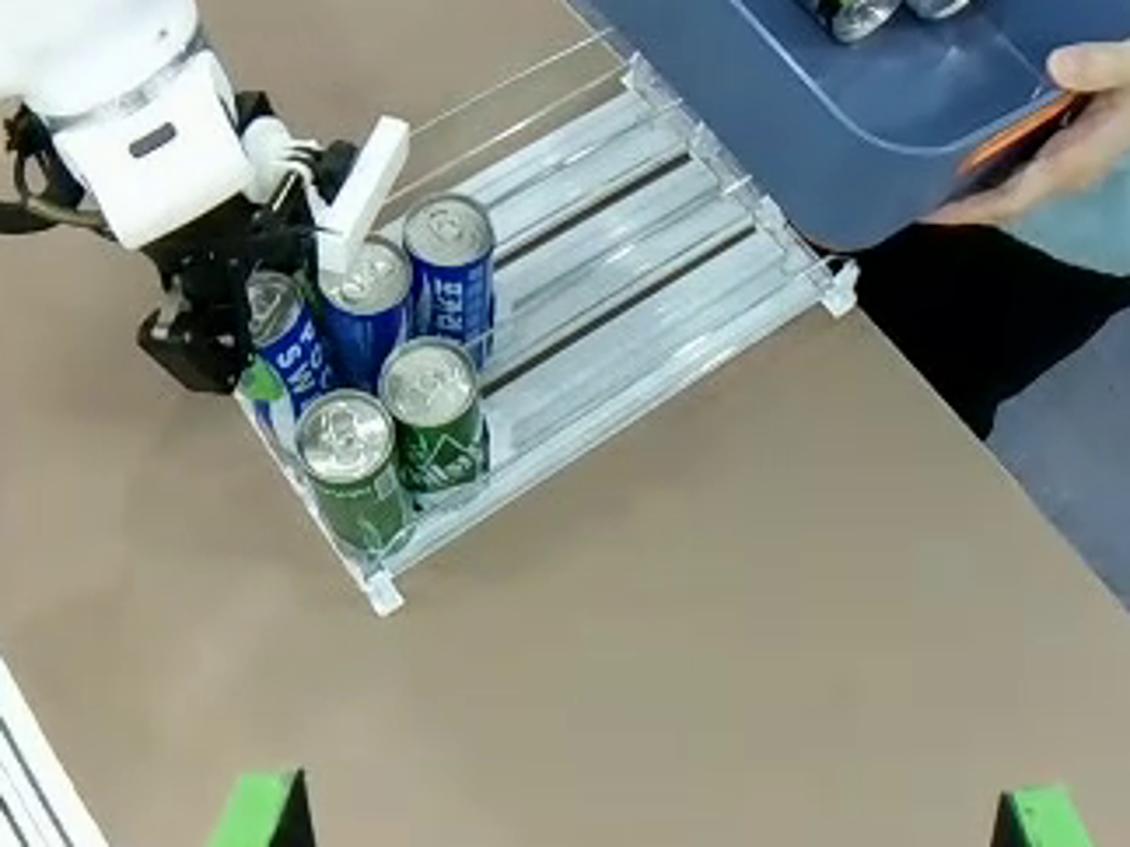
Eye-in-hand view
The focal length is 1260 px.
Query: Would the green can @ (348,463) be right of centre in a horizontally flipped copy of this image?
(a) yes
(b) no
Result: (a)
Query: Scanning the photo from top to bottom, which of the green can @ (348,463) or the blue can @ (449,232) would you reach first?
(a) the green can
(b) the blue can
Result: (b)
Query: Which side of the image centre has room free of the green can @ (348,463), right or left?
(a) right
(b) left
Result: (a)
